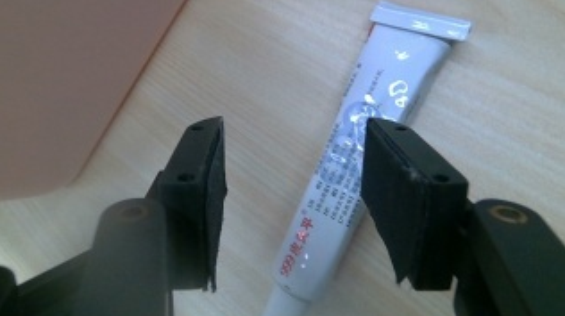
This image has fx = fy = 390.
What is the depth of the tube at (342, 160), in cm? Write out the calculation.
True size ≈ 11.1 cm
Endpoints: (276, 280), (426, 12)
Size in pixels = sqrt((426 - 276)^2 + (280 - 12)^2) = 307 px
Distance from the camera = focal length * true size / size in pixels = 390 * 11.1 / 307 = 14.1 cm
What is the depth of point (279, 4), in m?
0.16
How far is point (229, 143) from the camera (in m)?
0.17
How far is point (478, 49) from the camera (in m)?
0.14
